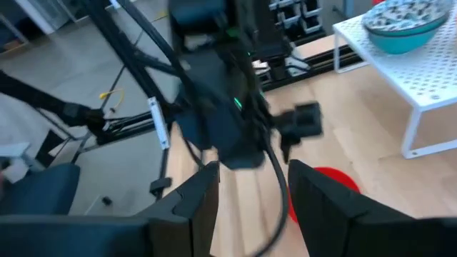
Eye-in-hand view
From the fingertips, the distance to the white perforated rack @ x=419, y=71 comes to forty-one centimetres.
